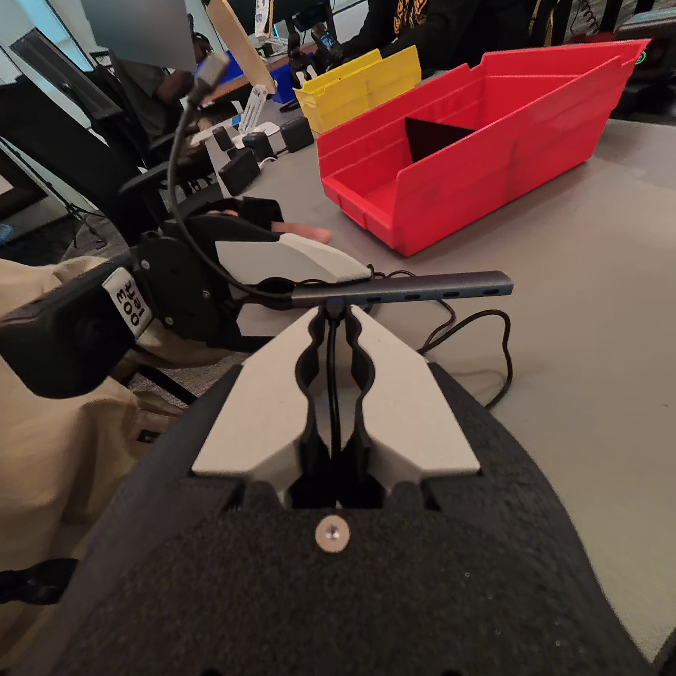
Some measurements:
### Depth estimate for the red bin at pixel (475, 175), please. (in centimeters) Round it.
The depth is 29 centimeters.

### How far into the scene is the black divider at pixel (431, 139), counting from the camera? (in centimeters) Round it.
It's about 39 centimeters away.

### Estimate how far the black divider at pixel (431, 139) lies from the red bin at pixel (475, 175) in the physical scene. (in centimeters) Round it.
I'd say 15 centimeters.

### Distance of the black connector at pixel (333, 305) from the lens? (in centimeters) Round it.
Somewhere near 15 centimeters.

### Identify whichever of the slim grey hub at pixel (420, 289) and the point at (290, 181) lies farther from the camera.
The point at (290, 181), I'd say.

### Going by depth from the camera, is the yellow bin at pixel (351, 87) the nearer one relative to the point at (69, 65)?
Yep

